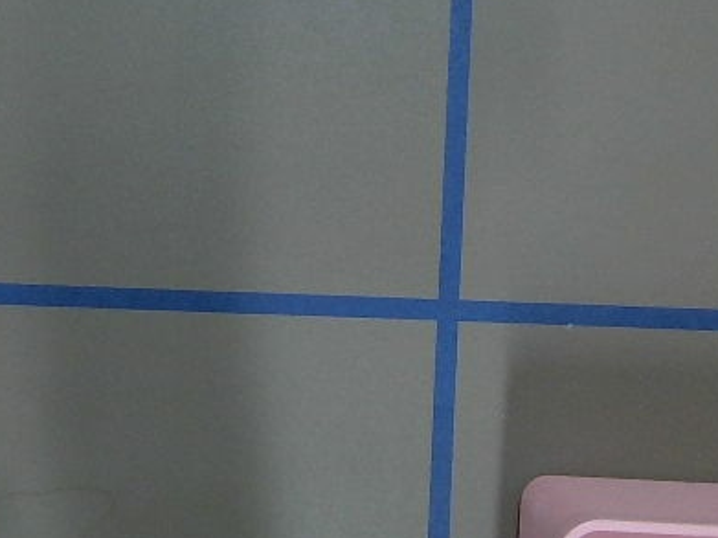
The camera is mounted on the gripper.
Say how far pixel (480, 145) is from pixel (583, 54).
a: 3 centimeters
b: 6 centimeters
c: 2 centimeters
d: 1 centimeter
b
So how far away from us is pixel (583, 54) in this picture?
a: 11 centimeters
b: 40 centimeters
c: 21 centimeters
b
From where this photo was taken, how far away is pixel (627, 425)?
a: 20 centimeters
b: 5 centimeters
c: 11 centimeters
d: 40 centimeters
d
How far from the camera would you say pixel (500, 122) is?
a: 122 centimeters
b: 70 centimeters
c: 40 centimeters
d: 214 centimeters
c
